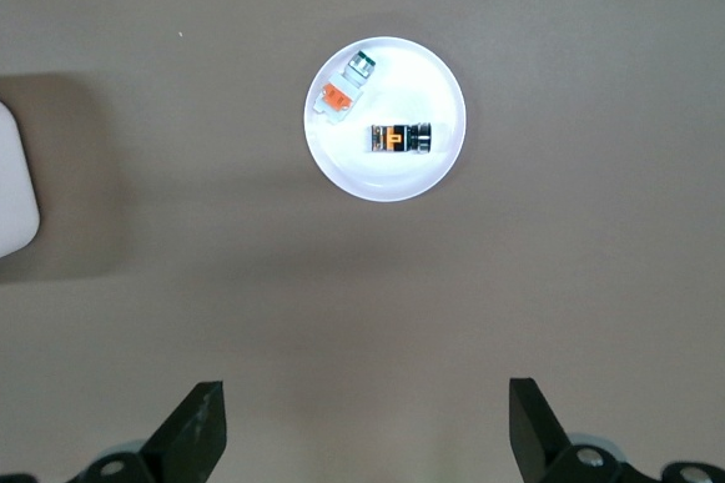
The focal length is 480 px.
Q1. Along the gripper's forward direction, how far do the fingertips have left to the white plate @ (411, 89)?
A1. 40.7 cm

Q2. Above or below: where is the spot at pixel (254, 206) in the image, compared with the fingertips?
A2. Above

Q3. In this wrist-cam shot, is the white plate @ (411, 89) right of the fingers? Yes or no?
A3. Yes

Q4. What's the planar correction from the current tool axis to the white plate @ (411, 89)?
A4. 2.9 cm right, 15.5 cm up

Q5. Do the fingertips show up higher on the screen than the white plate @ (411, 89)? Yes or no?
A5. No

